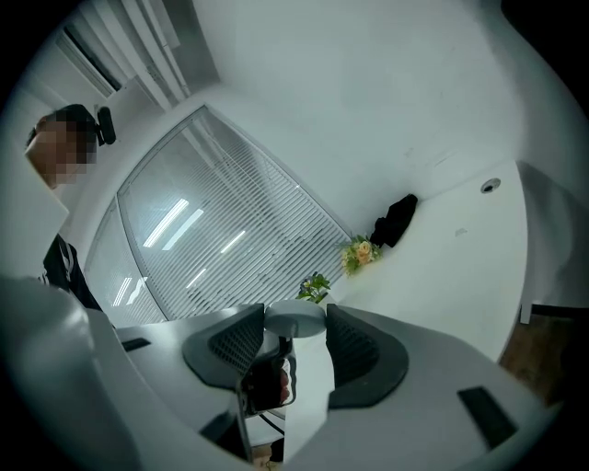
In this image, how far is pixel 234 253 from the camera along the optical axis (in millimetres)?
665

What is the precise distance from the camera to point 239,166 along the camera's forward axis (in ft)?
2.468

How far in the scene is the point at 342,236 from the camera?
0.692m

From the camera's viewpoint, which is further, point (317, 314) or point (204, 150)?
point (204, 150)

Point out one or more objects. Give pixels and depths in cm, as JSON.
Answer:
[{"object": "tape measure", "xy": [294, 320], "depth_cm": 9.8}]

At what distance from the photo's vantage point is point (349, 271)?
54.2 centimetres

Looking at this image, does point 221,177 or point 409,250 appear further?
point 221,177

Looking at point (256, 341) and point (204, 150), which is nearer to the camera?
point (256, 341)

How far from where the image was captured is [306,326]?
0.098m

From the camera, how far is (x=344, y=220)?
0.648 meters

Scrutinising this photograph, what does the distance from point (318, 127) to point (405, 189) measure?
535 mm

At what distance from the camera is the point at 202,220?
686 millimetres

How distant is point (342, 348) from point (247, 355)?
0.058 meters

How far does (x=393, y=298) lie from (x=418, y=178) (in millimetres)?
494

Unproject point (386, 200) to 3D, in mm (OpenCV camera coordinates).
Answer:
(488, -185, 648)

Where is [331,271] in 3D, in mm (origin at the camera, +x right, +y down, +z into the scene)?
(181, 180, 655)

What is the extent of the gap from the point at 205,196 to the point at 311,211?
0.612 metres

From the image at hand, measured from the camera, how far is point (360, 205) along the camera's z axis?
0.659m
